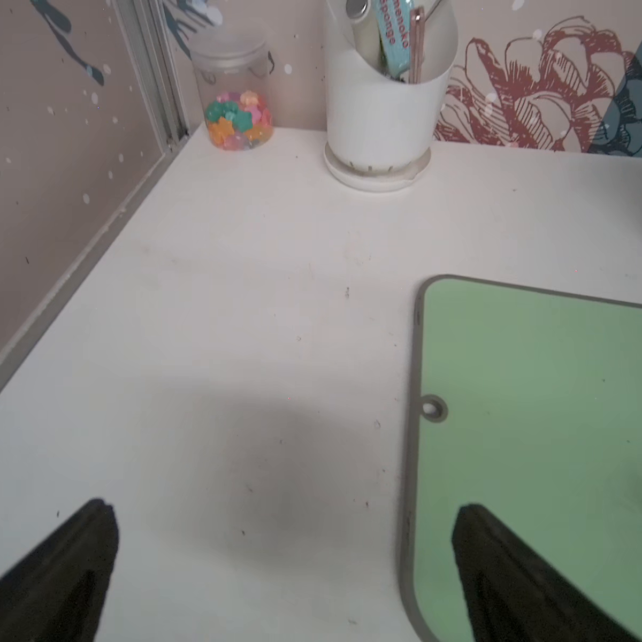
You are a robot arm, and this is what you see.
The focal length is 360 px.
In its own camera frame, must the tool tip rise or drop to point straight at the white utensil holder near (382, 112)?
up
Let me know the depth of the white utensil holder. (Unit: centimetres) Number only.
33.1
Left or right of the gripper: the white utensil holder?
right
